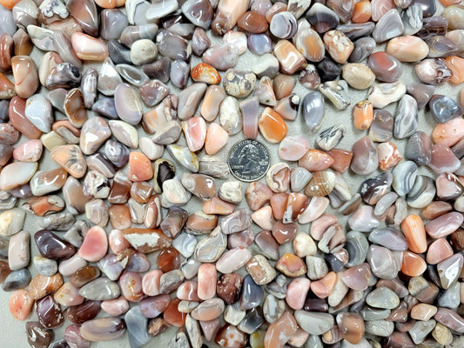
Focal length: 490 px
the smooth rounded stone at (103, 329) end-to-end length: 0.03 meters.
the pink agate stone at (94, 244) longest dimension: 0.02 meters.
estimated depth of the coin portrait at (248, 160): 0.29 meters.
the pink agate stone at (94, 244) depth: 0.29 meters.
